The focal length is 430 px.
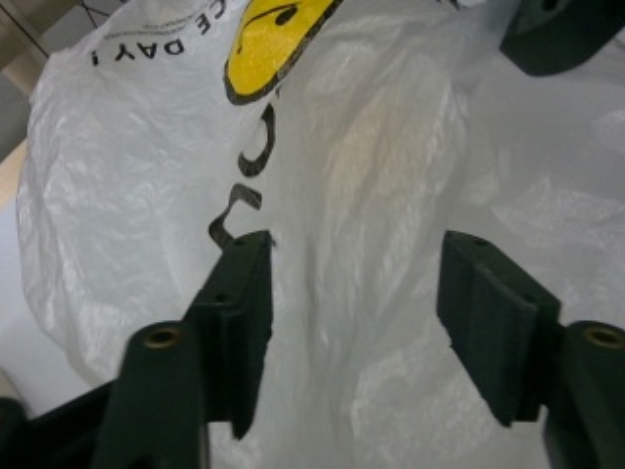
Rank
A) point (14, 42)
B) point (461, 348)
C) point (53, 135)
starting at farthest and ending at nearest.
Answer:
point (14, 42), point (53, 135), point (461, 348)

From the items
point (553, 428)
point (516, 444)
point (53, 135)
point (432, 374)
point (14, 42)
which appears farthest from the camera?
point (14, 42)

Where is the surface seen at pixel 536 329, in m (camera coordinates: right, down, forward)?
(0.037, 0.015, 0.068)

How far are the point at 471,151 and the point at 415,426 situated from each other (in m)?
0.138

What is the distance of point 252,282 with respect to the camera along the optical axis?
84 mm

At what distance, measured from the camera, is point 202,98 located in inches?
9.12

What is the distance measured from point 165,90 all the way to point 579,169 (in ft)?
0.723

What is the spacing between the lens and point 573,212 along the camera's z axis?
19.5cm

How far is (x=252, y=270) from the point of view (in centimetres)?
8.8

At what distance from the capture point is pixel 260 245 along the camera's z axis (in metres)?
0.100

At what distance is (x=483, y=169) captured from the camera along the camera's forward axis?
0.215 m

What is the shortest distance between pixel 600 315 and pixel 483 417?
0.065 metres

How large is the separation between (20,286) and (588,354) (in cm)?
32.3

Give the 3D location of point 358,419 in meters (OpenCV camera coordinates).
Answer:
(0.019, 0.078, 0.178)

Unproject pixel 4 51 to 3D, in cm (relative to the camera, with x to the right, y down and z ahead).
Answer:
(-94.6, -56.3, 131.6)

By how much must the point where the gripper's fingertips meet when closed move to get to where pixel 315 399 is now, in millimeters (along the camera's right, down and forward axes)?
(-11, 65, 73)

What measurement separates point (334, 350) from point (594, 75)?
200 millimetres

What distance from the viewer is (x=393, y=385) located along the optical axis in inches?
7.13

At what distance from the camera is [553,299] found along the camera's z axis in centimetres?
7.0

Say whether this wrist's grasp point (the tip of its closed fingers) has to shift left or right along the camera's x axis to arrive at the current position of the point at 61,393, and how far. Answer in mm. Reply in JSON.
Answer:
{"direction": "left", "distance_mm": 147}

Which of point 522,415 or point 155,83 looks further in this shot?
point 155,83

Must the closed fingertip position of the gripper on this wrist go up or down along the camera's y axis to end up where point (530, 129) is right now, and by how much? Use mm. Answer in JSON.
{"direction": "up", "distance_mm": 62}

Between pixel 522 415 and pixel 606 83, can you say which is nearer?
pixel 522 415

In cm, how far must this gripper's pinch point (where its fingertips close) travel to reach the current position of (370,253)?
9.4

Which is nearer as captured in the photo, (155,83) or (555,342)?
(555,342)

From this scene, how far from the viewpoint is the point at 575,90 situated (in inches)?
8.75

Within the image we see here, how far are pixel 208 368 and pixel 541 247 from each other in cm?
17.2
